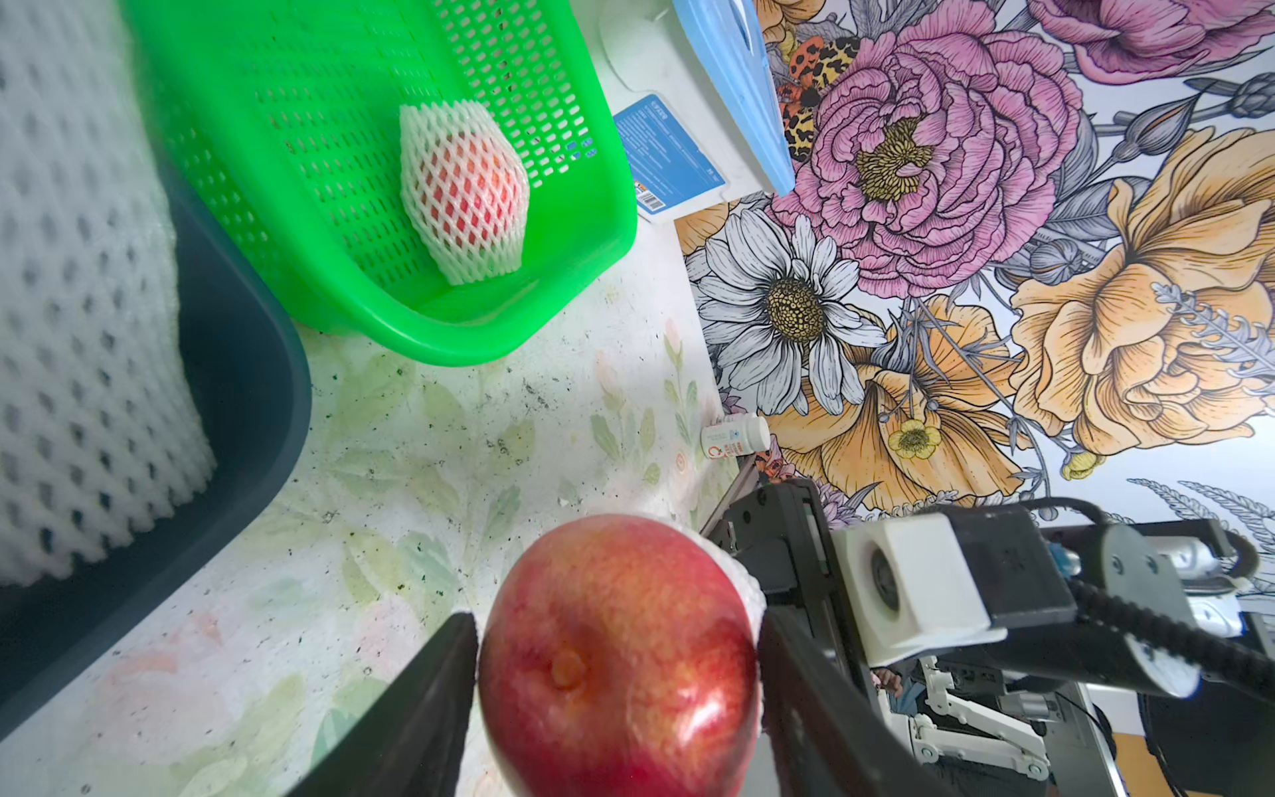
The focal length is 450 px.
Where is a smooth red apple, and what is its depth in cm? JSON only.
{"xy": [617, 662], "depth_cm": 7.7}
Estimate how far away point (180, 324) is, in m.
0.159
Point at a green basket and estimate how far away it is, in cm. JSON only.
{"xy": [276, 87], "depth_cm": 22.8}
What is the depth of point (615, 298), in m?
0.482
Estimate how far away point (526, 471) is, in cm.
32.1
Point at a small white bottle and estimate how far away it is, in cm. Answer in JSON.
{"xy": [741, 436], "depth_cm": 57.3}
